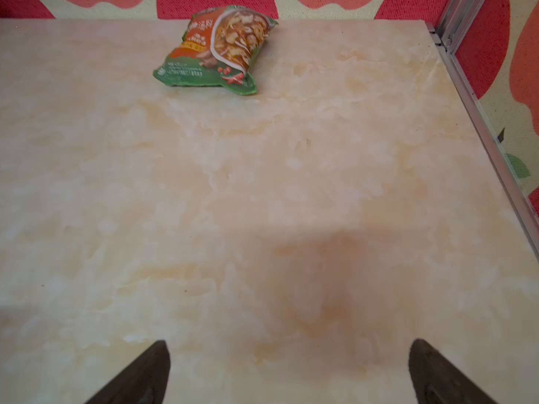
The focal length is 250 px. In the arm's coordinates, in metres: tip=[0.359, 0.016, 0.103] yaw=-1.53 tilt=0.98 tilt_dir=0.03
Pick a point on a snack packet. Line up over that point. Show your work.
Snack packet: at (217, 52)
Going straight down, the gripper lands at: (283, 361)
Error right in the image ≈ -0.081 m
Error up in the image ≈ 0.279 m
Image right, in the arm's axes = (cos(yaw), sin(yaw)) = (cos(-1.53), sin(-1.53)) = (0.041, -0.999)
Image up, in the arm's axes = (-sin(yaw), cos(yaw)) = (0.999, 0.041)
Move = error right * image right + error up * image up = -0.081 * (0.041, -0.999) + 0.279 * (0.999, 0.041) = (0.275, 0.092) m
Target = tip + move = (0.359, 0.016) + (0.275, 0.092) = (0.634, 0.108) m
Length of the move = sqrt(0.275^2 + 0.092^2) = 0.290 m
Already lined up (within 0.02 m)? 0.290 >= 0.02, so no
